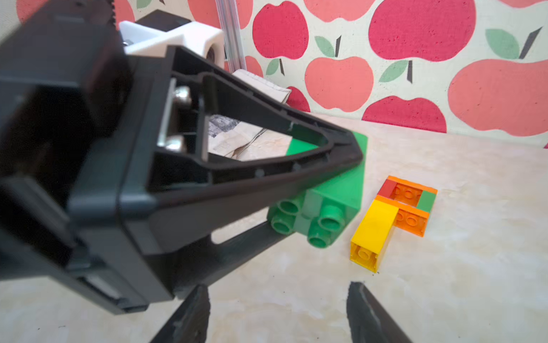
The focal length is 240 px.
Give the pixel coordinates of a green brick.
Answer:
(328, 199)

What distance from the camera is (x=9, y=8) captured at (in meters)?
0.383

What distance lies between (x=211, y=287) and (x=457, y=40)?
0.561 metres

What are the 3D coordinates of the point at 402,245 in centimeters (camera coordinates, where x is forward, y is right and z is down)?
(29.9, 16.0, 8.6)

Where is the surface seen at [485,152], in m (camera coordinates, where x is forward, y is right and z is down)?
(0.428, 0.384, -0.032)

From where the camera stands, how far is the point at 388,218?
29.4 centimetres

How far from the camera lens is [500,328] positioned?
0.720 feet

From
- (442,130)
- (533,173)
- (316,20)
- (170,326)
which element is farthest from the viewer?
(316,20)

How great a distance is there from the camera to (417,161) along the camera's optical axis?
43.5cm

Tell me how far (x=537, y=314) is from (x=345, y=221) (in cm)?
25.5

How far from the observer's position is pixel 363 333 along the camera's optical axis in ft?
0.290

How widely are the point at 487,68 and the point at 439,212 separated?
0.962 ft

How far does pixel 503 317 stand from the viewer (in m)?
0.226

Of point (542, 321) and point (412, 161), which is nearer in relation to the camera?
point (542, 321)

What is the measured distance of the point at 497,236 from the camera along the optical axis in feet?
0.960

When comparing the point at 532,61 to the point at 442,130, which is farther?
the point at 442,130

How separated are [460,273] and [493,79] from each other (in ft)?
1.206

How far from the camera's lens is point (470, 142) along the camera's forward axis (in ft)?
1.504
